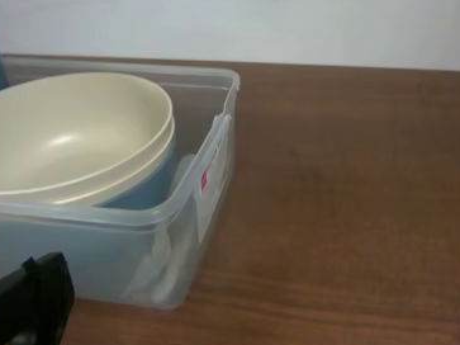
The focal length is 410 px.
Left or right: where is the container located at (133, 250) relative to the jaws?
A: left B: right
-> A
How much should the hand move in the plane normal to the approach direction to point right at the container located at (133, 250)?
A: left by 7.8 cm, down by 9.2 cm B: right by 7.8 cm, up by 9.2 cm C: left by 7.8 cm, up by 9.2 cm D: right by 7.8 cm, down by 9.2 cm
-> A
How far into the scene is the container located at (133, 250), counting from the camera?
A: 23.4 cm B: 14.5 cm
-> A
